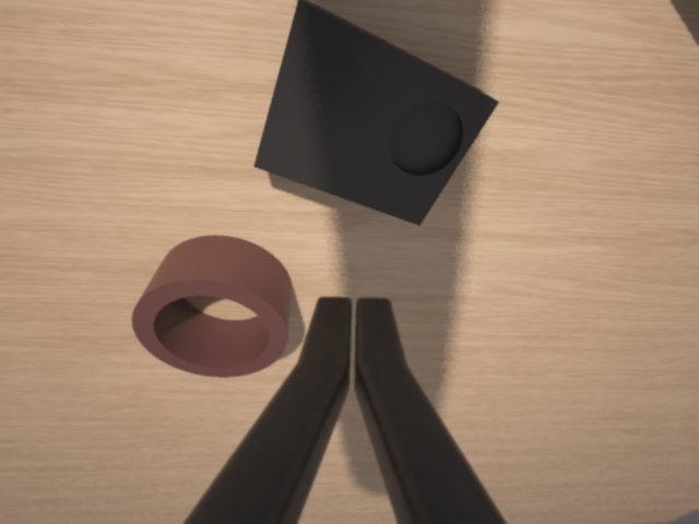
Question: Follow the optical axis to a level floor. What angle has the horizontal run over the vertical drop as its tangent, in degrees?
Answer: 39°

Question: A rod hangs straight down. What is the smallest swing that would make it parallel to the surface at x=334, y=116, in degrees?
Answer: 90°

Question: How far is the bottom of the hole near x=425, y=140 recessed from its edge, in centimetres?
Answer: 0.6 cm

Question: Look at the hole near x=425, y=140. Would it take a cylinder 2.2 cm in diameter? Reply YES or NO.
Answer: YES

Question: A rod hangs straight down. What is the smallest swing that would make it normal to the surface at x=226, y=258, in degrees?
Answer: 90°

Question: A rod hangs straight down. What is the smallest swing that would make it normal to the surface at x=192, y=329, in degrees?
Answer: 90°

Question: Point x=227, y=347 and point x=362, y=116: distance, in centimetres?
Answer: 20.4 cm

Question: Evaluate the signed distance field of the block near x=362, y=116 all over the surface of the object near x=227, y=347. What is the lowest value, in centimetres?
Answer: 6.9 cm

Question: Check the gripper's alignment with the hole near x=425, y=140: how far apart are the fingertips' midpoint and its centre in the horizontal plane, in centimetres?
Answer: 4.6 cm

